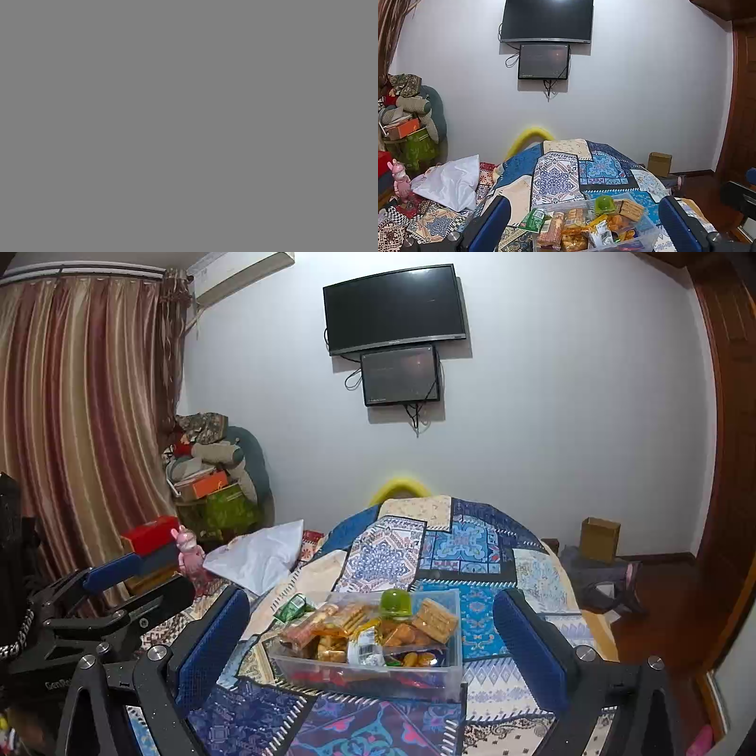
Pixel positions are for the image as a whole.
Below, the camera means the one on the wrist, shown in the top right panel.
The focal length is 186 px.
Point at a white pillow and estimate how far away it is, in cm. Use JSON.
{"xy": [449, 183], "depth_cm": 76.5}
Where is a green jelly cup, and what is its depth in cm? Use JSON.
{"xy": [605, 203], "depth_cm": 39.4}
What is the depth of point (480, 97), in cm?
137.3
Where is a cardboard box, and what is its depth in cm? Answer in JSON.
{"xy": [659, 163], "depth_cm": 149.0}
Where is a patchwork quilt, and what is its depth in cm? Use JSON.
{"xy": [554, 180], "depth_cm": 65.7}
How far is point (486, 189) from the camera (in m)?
0.847
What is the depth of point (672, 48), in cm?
147.6
